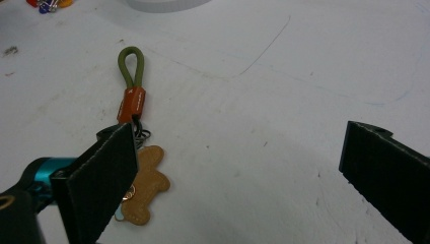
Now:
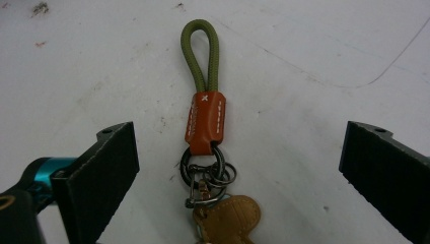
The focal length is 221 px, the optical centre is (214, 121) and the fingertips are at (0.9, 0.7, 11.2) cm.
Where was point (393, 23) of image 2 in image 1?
[256, 40]
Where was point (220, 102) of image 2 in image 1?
[141, 92]
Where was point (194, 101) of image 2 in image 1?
[124, 94]
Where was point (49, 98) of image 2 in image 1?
[14, 109]
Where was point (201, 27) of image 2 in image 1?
[132, 51]
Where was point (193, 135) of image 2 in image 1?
[121, 114]
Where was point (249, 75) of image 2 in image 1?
[165, 78]
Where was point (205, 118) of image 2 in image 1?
[130, 103]
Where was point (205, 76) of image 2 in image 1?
[133, 80]
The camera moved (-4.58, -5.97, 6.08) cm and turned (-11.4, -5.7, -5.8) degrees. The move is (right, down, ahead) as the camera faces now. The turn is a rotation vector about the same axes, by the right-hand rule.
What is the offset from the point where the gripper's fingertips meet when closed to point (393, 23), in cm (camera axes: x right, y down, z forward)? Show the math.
Match in image 1: (256, 40)
Lens distortion: small
Without the rotation = (256, 40) rotated by (11.4, 5.7, 5.8) degrees = (296, -11)
Disparity in x = 296 - 393 = -97 px
Pixels from centre = 296 - 214 = 82 px
Depth = (focal length · move right - pixels from centre · move ahead) / disparity = (221 · (-4.58) - 82 · 6.08) / (-97) = (-1012.18 - 498.56) / (-97) = -1510.74 / (-97) = 15.6 cm
Right of the camera ≈ 12.8 cm
Down from the camera ≈ -7.0 cm
Offset = (right, down, depth) - fingertips = (12.8, -7.0, 15.6) - (0.9, 0.7, 11.2) = (11.9, -7.7, 4.4) cm
Would closing now pinch that exact spot? no
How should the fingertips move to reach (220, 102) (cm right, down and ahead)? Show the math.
Match in image 1: (141, 92)
Lens distortion: small
Without the rotation = (141, 92) rotated by (11.4, 5.7, 5.8) degrees = (167, 40)
Disparity in y = 40 - 102 = -62 px
Pixels from centre = 40 - 121 = -81 px
Depth = (focal length · move down - pixels from centre · move ahead) / disparity = (221 · (-5.97) - (-81) · 6.08) / (-62) = (-1319.37 - (-492.48)) / (-62) = -826.89 / (-62) = 13.3 cm
Right of the camera = (x - centre x) · depth / focal length = (220 - 214) · 13.3 / 221 = 0.4 cm
Down from the camera = (y - centre y) · depth / focal length = (102 - 121) · 13.3 / 221 = -1.1 cm
Offset = (right, down, depth) - fingertips = (0.4, -1.1, 13.3) - (0.9, 0.7, 11.2) = (-0.5, -1.8, 2.1) cm
Would closing now pinch that exact spot? no
